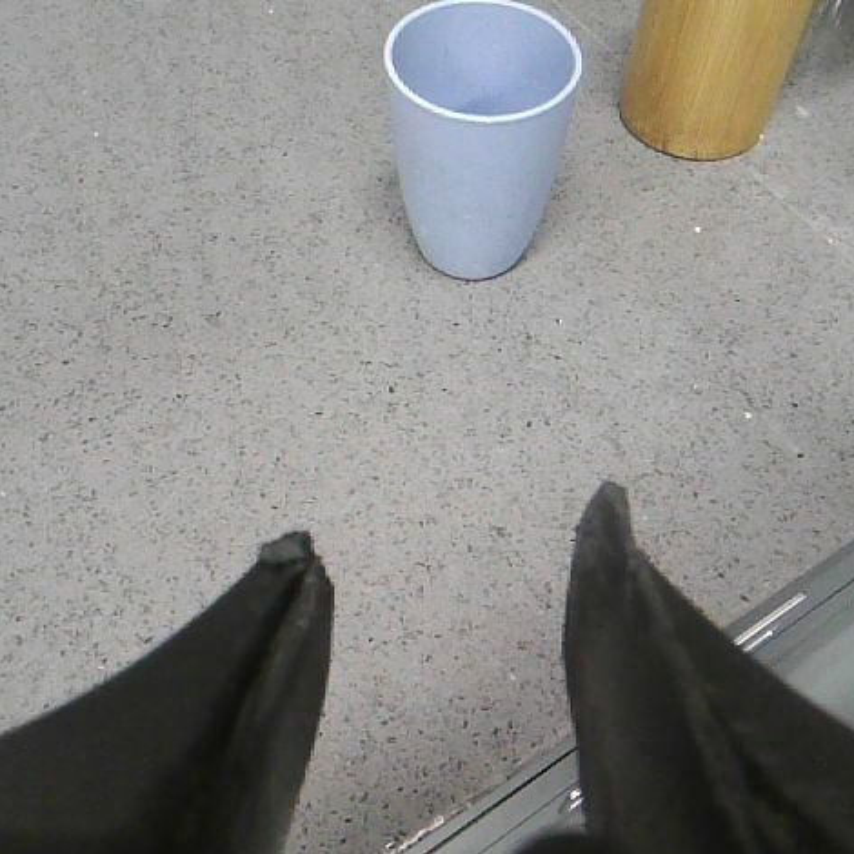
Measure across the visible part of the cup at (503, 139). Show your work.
Physical size ≈ 6.9 cm
Edges: (395, 139), (564, 139)
Size in the image = 564 − 395 = 169 px
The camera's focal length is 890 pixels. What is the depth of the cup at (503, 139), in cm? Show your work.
Distance from the camera = focal length × physical size / size in the image = 890 × 6.9 / 169 = 36.3 cm
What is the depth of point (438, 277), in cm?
43.0
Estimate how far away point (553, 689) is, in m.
0.320
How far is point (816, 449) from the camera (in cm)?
38.2
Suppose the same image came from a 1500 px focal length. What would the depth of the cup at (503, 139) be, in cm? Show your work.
Distance from the camera = focal length × physical size / size in the image = 1500 × 6.9 / 169 = 61.2 cm
